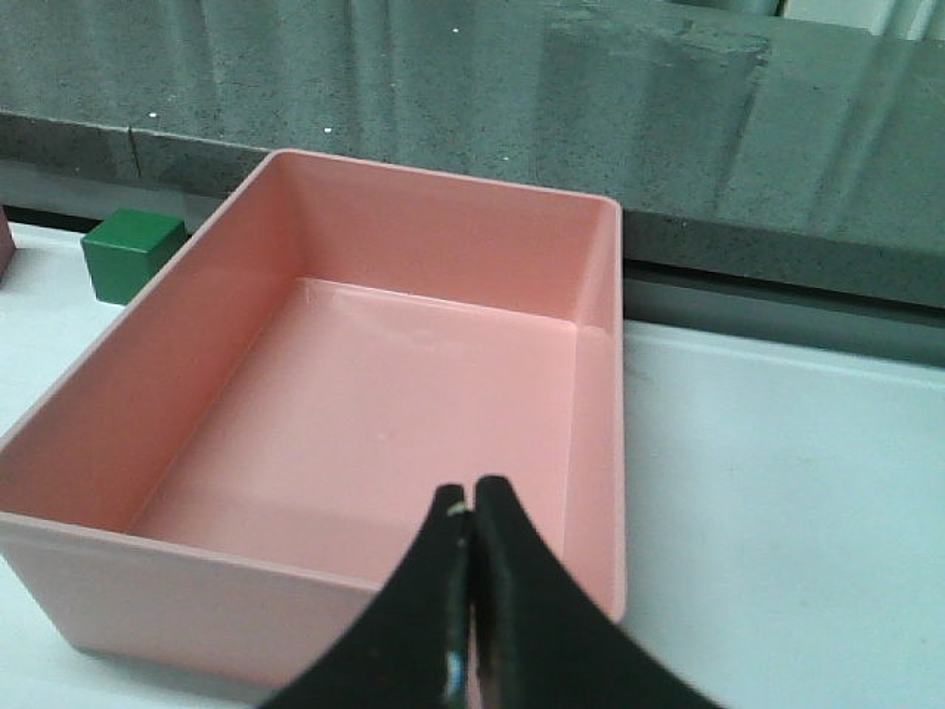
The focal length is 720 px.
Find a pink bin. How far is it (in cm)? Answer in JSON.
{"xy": [372, 333], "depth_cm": 50.8}
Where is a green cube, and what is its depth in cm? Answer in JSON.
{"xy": [126, 250], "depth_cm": 49.3}
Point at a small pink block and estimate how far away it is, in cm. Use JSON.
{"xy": [8, 247], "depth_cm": 54.2}
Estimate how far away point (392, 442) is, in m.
0.426
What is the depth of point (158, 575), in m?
0.265
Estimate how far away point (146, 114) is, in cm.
54.6
